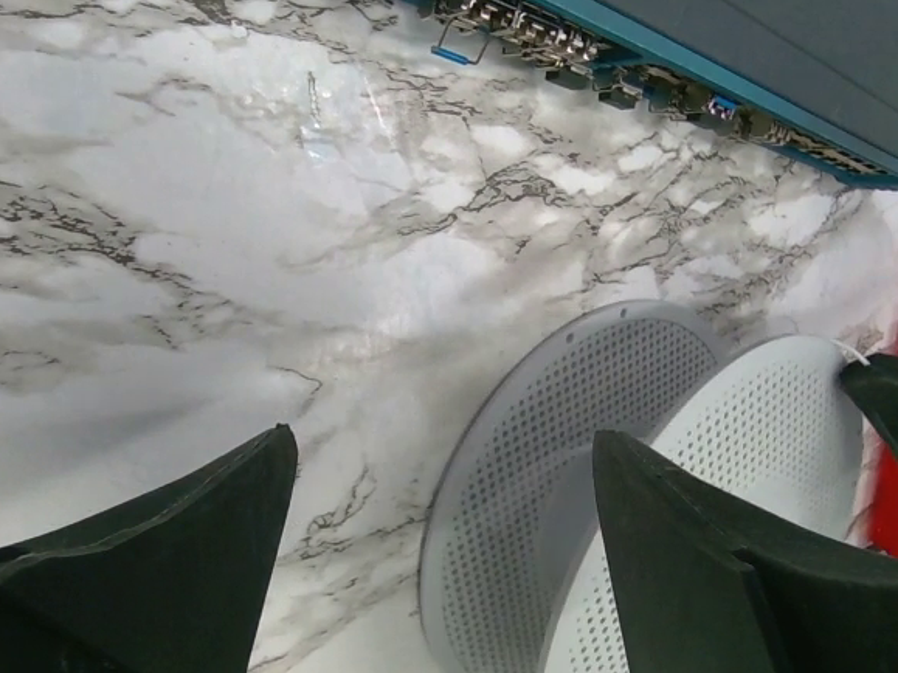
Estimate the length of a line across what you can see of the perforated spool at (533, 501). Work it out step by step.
True size ≈ 17.4 cm
Edge pixels: (442, 666), (644, 303)
Size in pixels = sqrt((644 - 442)^2 + (666 - 303)^2) = 415 px
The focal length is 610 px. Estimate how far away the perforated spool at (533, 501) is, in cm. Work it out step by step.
Depth = focal length * true size / size in pixels = 610 * 17.4 / 415 = 25.6 cm
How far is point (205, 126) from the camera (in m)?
0.144
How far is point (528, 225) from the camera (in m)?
0.209
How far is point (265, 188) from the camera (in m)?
0.156
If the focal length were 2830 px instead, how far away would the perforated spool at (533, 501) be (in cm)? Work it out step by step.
Depth = focal length * true size / size in pixels = 2830 * 17.4 / 415 = 118.7 cm
